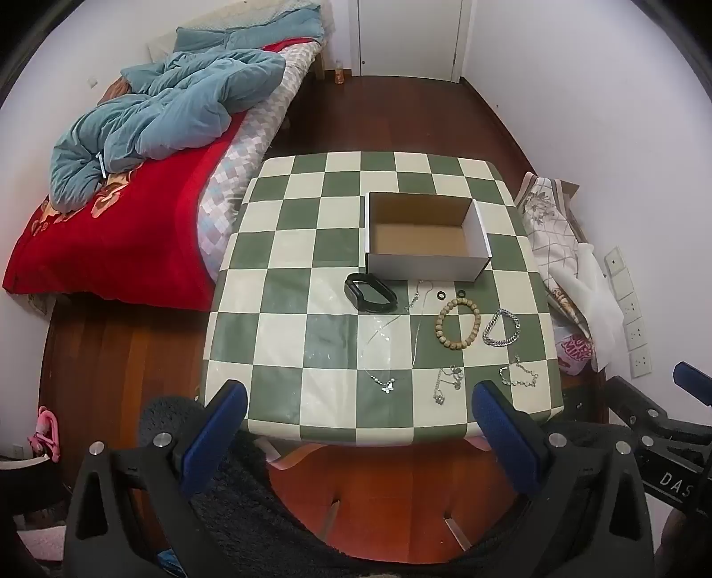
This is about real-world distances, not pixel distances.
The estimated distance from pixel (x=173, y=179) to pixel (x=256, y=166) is 22.6 cm.
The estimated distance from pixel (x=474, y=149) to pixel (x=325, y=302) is 141.1 cm.
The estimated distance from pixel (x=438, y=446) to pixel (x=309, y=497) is 41.0 cm.
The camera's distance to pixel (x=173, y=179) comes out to 48.9 cm.
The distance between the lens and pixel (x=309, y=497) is 64.4 cm.
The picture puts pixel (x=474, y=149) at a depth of 126.9 cm.
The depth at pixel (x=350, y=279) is 40.4 cm.
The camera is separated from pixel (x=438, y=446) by 69.8 cm.
